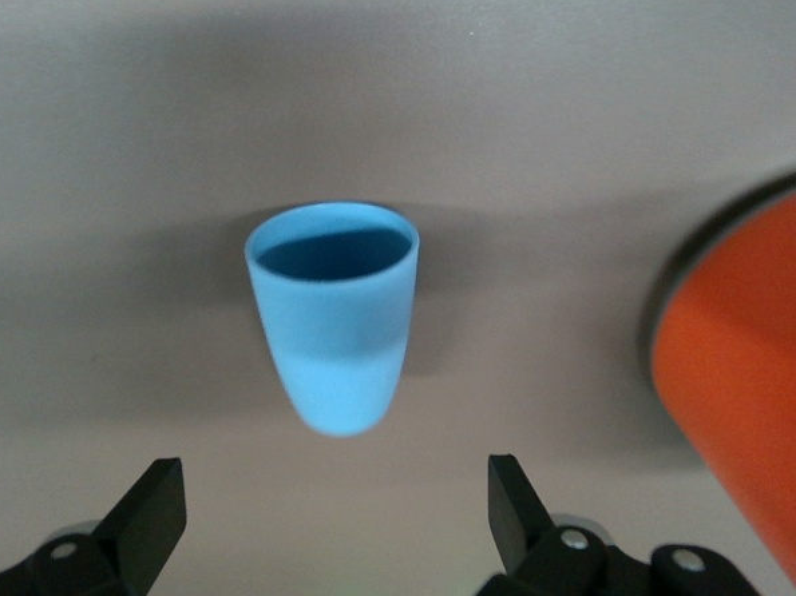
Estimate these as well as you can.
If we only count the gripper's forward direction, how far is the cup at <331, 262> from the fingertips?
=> Approximately 122 mm.
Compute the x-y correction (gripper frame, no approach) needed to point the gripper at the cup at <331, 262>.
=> Left 10 mm / up 54 mm.
